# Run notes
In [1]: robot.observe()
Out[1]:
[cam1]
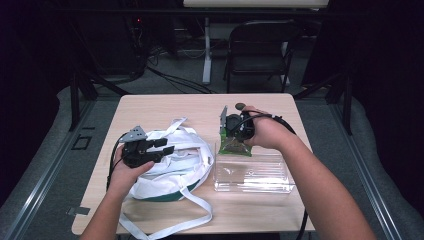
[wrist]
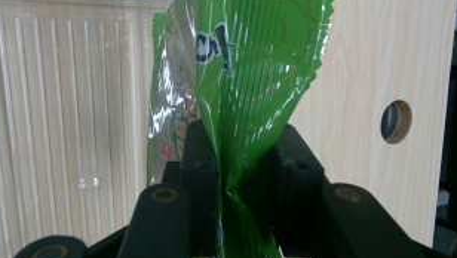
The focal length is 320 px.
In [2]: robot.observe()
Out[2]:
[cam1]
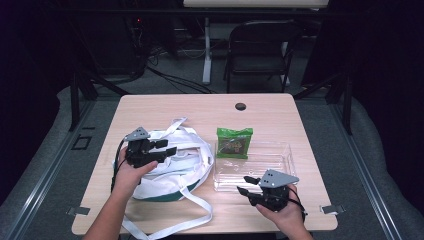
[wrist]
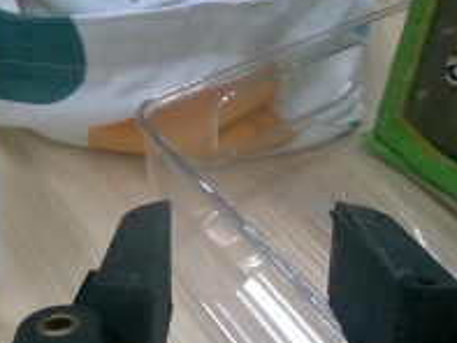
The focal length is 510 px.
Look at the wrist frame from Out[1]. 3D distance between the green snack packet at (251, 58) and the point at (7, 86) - 193 mm
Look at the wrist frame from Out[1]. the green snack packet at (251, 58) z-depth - 81 mm
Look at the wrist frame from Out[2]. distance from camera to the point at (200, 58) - 202 mm
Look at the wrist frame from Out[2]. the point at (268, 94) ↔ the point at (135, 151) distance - 75 mm
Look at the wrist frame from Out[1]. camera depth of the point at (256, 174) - 89 mm
